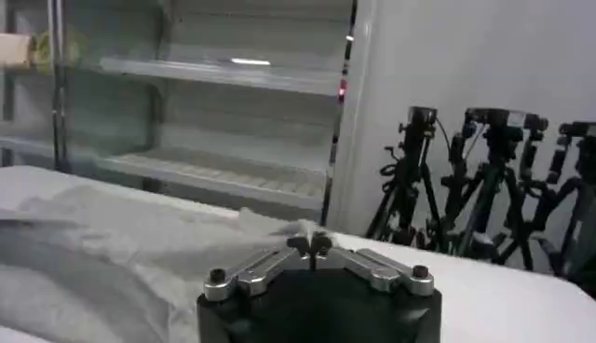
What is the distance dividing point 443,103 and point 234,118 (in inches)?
36.47

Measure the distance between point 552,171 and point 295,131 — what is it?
39.12 inches

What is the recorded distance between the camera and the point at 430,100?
1322mm

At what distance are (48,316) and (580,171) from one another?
1.32m

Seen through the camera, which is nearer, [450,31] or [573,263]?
[573,263]

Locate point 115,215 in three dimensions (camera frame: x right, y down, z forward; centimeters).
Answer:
(-32.2, 7.1, 52.6)

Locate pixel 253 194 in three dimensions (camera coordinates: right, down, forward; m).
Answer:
(-0.157, 0.064, 1.028)

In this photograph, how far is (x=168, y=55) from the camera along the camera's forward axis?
1.37m

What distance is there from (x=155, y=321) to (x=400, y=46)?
1352 millimetres

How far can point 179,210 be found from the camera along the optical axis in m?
0.59

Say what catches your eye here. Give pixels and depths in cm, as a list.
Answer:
- grey cloth (113,233): 45.8 cm

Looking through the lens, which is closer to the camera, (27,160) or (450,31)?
(450,31)

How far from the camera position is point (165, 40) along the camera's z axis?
4.443ft

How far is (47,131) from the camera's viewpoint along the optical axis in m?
1.50

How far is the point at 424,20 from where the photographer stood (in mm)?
1272

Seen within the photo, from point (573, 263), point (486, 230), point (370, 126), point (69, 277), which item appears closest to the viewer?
point (69, 277)

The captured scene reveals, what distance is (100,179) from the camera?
1.22 meters

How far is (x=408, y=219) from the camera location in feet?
3.17
